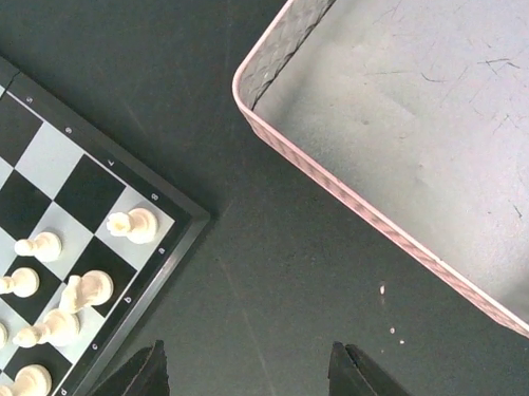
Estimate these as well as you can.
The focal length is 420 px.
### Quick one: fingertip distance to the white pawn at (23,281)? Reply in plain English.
The straight-line distance between the gripper tips and the white pawn at (23,281) is 6.8 in.

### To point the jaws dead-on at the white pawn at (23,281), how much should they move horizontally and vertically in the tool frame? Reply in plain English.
Aligning the claw with the white pawn at (23,281) in the gripper's frame takes 4.7 in to the left and 2.1 in down.

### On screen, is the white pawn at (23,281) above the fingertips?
Yes.

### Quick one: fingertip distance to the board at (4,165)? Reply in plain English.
The straight-line distance between the gripper tips and the board at (4,165) is 8.0 in.

